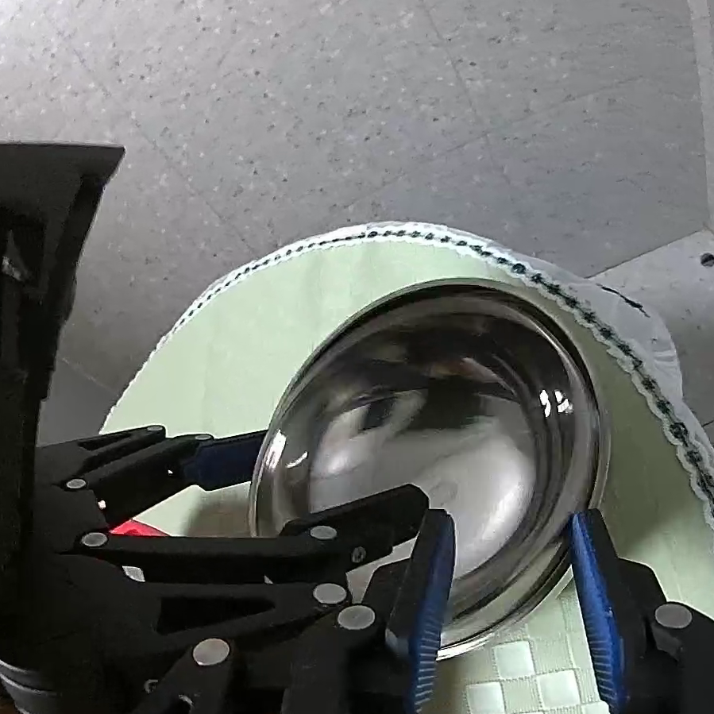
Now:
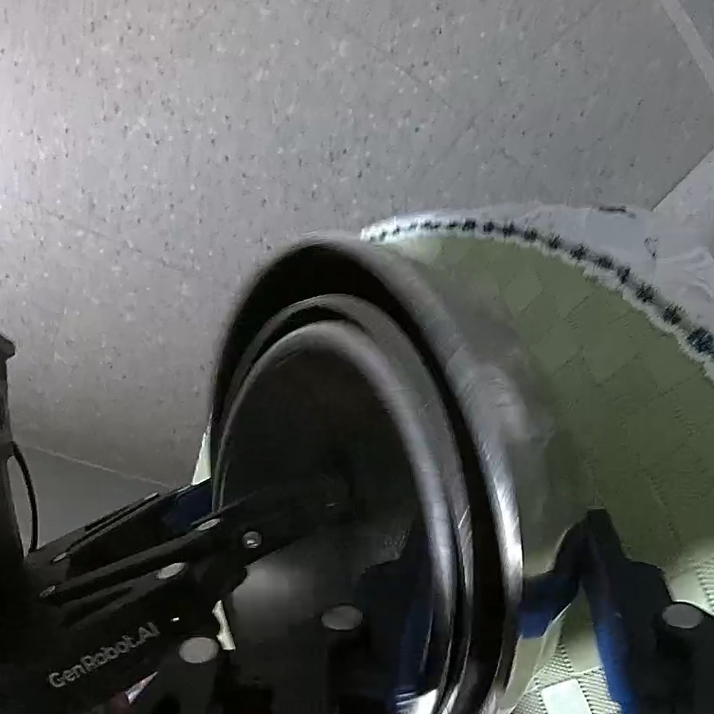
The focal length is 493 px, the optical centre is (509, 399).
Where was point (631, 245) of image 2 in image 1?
[643, 340]
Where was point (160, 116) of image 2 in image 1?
[218, 6]
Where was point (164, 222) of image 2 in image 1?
[173, 108]
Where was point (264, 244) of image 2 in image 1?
[253, 167]
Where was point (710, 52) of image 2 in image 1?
out of view
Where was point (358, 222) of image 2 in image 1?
[344, 183]
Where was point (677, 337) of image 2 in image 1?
[663, 423]
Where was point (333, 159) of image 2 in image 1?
[351, 115]
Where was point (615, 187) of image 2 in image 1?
[584, 239]
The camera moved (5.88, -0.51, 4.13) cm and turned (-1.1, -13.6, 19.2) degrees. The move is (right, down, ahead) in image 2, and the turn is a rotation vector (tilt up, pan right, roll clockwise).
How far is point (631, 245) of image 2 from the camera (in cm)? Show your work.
Match in image 1: (643, 340)
Lens distortion: too large to triangulate
Depth by eye ≈ 16.6 cm
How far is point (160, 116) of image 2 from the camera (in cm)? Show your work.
Match in image 1: (218, 6)
Lens distortion: too large to triangulate
Depth by eye ≈ 59.4 cm
